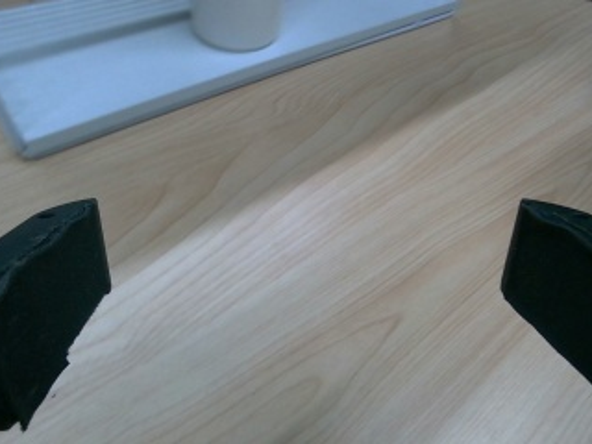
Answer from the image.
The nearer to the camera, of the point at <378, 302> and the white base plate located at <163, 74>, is the point at <378, 302>.
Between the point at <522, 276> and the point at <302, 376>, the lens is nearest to the point at <522, 276>.
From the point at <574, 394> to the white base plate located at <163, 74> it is 279 millimeters.
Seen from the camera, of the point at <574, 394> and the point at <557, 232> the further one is the point at <574, 394>.
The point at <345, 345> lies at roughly 178 millimeters from the camera.
